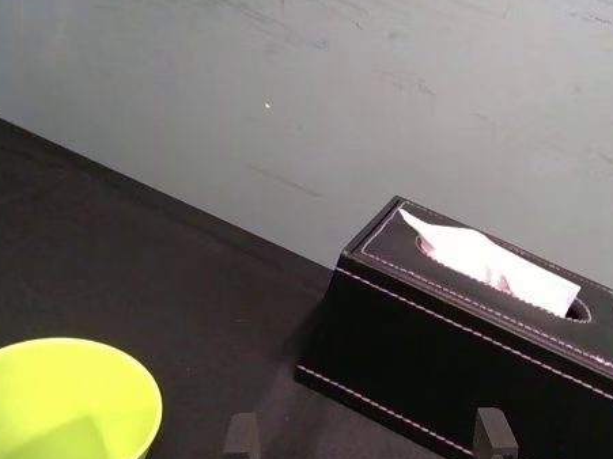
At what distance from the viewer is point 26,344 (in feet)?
0.617

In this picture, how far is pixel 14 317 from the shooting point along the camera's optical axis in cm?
31.5

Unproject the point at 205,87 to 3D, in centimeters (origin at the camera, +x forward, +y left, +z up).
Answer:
(75.5, 13.8, 19.5)

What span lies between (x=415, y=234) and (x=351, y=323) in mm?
79

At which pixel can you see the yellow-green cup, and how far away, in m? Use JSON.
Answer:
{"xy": [49, 451], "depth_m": 0.208}

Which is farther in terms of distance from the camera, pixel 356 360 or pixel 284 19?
pixel 284 19

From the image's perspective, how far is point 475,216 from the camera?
0.669 meters

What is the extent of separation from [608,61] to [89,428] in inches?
23.70

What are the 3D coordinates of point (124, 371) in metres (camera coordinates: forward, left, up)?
(0.196, 0.066, -0.052)

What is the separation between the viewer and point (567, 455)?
0.910ft

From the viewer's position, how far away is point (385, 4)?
63.4 centimetres

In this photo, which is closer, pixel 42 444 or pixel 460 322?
pixel 42 444

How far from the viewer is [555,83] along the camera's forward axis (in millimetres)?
591

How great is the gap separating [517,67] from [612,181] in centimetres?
17.0

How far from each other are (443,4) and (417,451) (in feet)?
1.640

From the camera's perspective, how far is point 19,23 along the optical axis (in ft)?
2.752

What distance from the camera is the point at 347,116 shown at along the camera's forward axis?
692 millimetres

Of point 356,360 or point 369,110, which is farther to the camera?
point 369,110
